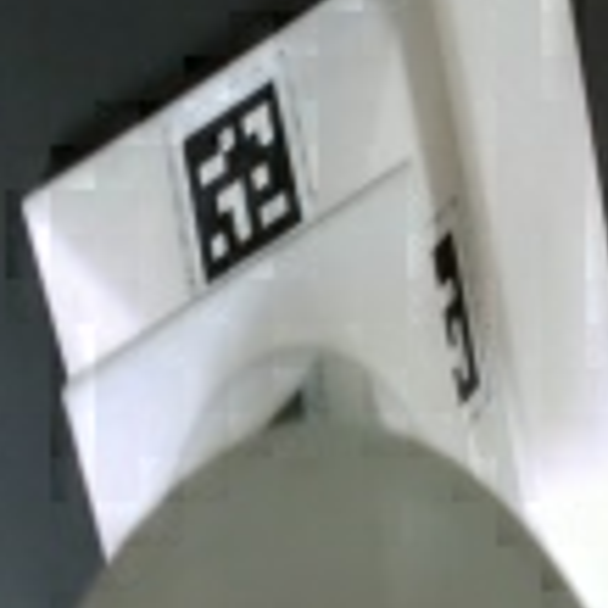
Q1. The spot at pixel [599, 2] — depth? A rough figure will do.
A1. ~0.19 metres

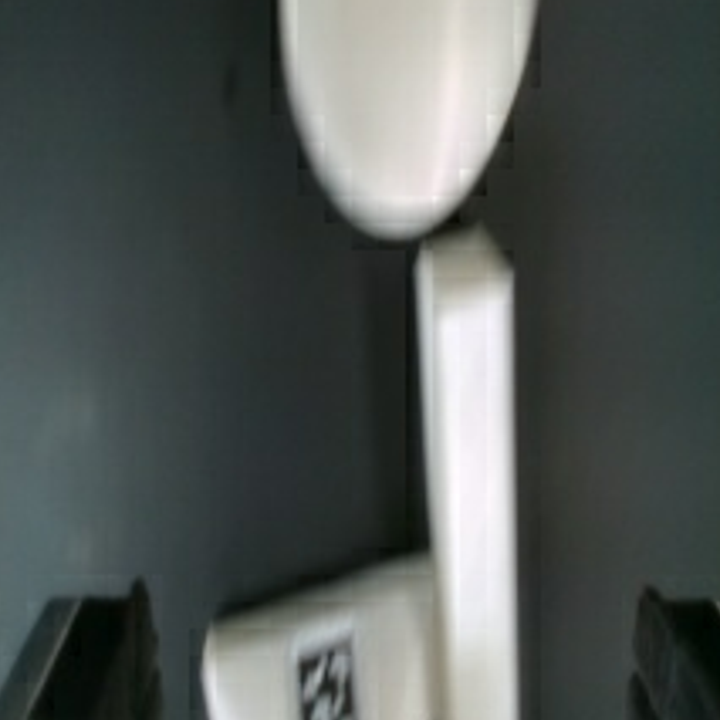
Q2. The spot at pixel [11, 434] — depth? A rough figure will do.
A2. ~0.18 metres

